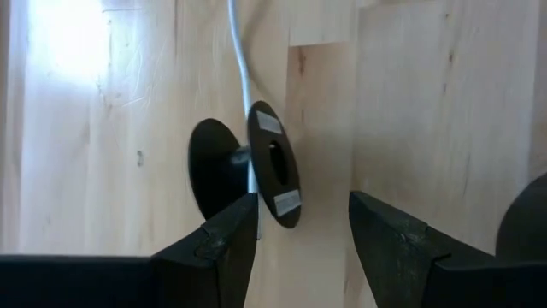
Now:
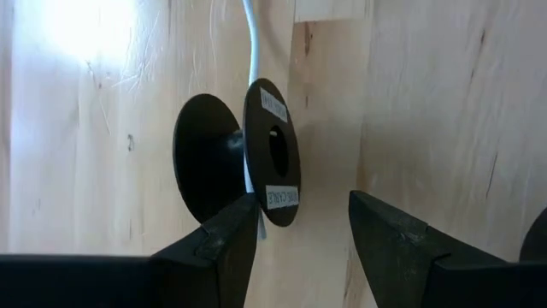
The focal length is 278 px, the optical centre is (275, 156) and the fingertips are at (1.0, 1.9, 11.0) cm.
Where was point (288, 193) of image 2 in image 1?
[292, 198]
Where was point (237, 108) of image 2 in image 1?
[238, 128]
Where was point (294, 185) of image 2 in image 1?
[295, 191]
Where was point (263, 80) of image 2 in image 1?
[260, 103]
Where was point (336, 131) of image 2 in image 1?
[330, 141]
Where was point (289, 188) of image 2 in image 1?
[291, 194]
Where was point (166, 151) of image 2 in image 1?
[174, 165]
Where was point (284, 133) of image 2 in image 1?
[281, 145]
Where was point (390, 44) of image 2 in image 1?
[374, 62]
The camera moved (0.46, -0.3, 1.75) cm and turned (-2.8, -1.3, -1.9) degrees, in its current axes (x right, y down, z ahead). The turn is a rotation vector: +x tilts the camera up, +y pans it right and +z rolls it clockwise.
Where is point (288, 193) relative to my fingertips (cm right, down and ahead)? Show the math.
Match in image 1: (292, 198)
Lens distortion: small
Corrected for the turn = (292, 198) rotated by (2.8, 1.3, 1.9) degrees = (297, 185)
Parallax in x = 297 - 288 = 9 px, too small to triangulate
Depth: about 13.0 cm
Right of the camera = (x - centre x) * depth / focal length = (288 - 275) * 13.0 / 278 = 0.6 cm
Down from the camera = (y - centre y) * depth / focal length = (193 - 156) * 13.0 / 278 = 1.7 cm
Offset = (right, down, depth) - fingertips = (0.6, 1.7, 13.0) - (1.0, 1.9, 11.0) = (-0.4, -0.2, 2.0) cm
Between the fingers? no
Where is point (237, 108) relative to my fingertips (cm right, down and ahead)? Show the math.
Match in image 1: (238, 128)
Lens distortion: small
Corrected for the turn = (238, 128) rotated by (2.8, 1.3, 1.9) degrees = (245, 113)
Parallax in x = 245 - 237 = 8 px, too small to triangulate
Depth: about 17.2 cm
Right of the camera = (x - centre x) * depth / focal length = (237 - 275) * 17.2 / 278 = -2.4 cm
Down from the camera = (y - centre y) * depth / focal length = (108 - 156) * 17.2 / 278 = -3.0 cm
Offset = (right, down, depth) - fingertips = (-2.4, -3.0, 17.2) - (1.0, 1.9, 11.0) = (-3.4, -4.9, 6.2) cm
Between the fingers? no
